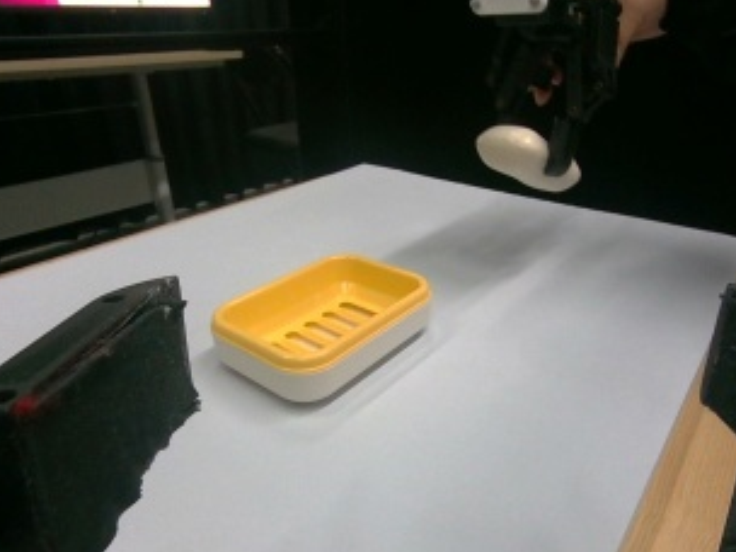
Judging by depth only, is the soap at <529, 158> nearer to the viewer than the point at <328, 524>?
Nope.
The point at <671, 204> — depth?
71.3 cm.
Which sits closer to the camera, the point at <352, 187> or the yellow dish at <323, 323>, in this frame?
The yellow dish at <323, 323>.
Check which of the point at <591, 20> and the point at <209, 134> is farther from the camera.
The point at <209, 134>.
